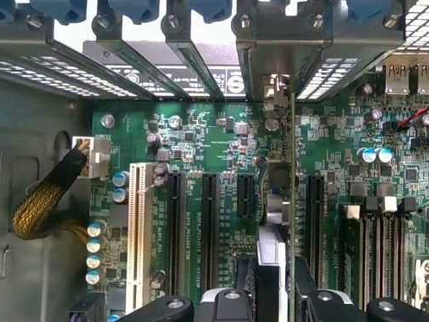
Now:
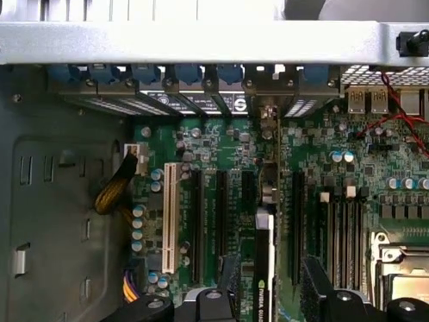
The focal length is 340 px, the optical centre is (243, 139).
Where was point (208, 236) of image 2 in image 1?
[190, 263]
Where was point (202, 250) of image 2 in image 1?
[183, 283]
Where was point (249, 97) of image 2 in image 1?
[245, 51]
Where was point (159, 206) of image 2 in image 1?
[124, 222]
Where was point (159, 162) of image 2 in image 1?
[125, 162]
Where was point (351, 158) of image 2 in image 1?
[388, 157]
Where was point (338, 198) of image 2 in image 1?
[372, 214]
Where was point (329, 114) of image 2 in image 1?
[357, 97]
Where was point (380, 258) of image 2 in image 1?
[428, 296]
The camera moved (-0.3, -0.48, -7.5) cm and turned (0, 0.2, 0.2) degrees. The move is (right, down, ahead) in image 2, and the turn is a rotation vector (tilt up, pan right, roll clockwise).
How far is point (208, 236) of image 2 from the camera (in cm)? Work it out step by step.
Same point in image 1: (190, 263)
Lens distortion: small
Without the rotation = (190, 263) rotated by (0, -0.2, -0.2) degrees = (189, 263)
Shift in y = 263 - 236 = 27 px
Pixels from centre = 263 - 139 = 124 px
Depth = (focal length × move down - pixels from centre × move ahead) / shift = (340 × (-0.48) - 124 × (-7.5)) / 27 = (-163.2 - (-930)) / 27 = 766.8 / 27 = 28.4 cm
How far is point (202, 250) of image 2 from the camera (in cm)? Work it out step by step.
Same point in image 1: (183, 283)
Lens distortion: small
Without the rotation = (183, 283) rotated by (0, -0.2, -0.2) degrees = (182, 283)
Shift in y = 283 - 250 = 33 px
Pixels from centre = 283 - 139 = 144 px
Depth = (focal length × move down - pixels from centre × move ahead) / shift = (340 × (-0.48) - 144 × (-7.5)) / 33 = (-163.2 - (-1080)) / 33 = 916.8 / 33 = 27.8 cm
